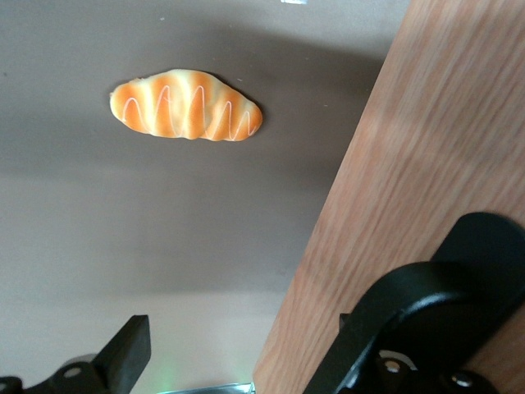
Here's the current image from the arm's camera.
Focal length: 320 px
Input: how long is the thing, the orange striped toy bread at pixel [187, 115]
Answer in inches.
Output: Looks like 5.3 in.
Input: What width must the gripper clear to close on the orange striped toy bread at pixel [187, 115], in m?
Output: My estimate is 0.059 m.
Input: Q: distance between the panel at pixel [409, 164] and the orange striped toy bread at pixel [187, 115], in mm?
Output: Around 203 mm.
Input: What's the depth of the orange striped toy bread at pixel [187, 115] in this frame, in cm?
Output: 27.7 cm, roughly.
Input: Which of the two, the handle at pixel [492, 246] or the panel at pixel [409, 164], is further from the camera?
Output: It would be the panel.
